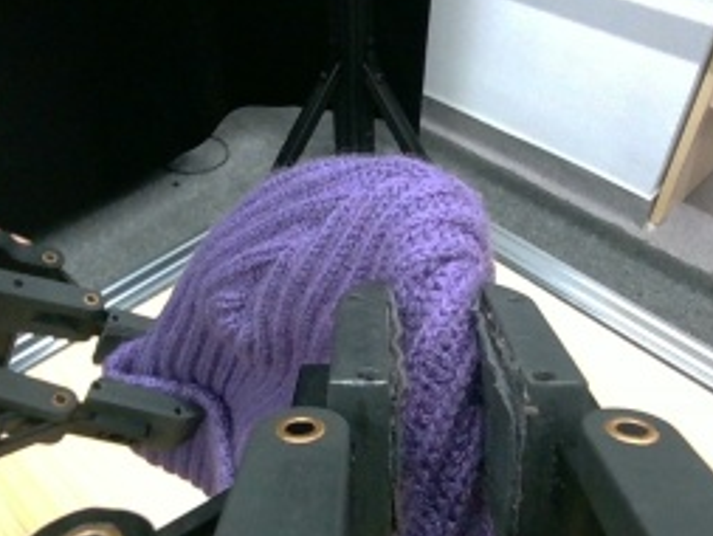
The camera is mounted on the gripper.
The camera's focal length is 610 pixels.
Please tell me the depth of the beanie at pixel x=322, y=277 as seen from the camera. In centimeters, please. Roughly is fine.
about 14 centimeters
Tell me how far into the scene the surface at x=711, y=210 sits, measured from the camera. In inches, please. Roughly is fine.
about 58 inches
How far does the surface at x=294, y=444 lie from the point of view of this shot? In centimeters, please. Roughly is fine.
about 7 centimeters
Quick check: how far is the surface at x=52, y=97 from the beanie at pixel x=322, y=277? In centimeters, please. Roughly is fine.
about 132 centimeters
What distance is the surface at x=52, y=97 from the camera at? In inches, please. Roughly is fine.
about 50 inches
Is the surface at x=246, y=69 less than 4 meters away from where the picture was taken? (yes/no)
yes
